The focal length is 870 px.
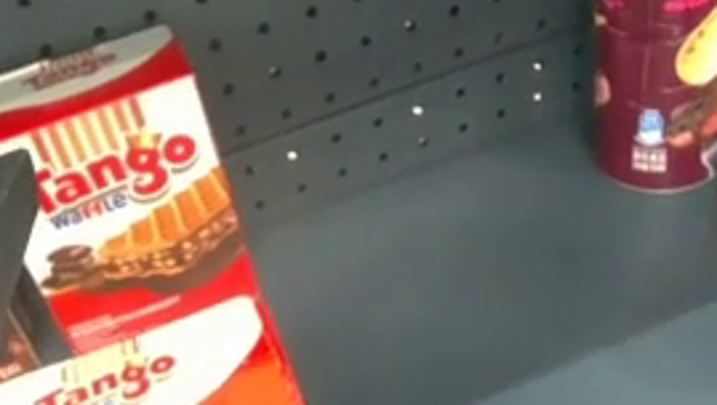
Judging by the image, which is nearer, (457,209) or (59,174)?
(59,174)

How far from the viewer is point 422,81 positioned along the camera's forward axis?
475 mm

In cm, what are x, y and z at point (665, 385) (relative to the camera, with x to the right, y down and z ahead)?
(12.9, 7.7, 38.0)

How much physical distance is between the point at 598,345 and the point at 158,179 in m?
0.207

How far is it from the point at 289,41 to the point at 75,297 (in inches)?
6.21

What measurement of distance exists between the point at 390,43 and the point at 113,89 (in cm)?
15.4

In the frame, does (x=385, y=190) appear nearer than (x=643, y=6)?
No

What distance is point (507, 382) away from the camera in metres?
0.389

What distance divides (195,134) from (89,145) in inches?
1.78

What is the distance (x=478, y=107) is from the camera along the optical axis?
0.497 metres

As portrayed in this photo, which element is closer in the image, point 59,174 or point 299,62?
point 59,174

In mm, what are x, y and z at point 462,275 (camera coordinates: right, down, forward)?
(50, 36, 440)

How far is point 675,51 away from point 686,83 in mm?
19

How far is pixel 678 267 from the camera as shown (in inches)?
16.90

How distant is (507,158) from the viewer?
1.654 ft

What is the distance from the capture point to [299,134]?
0.461 meters

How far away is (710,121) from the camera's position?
1.444 feet

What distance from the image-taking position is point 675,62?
0.415 metres

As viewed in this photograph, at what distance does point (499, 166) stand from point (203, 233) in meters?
0.178

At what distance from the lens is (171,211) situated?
39.4cm

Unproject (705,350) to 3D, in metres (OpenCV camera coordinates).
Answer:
(0.150, 0.065, 0.393)
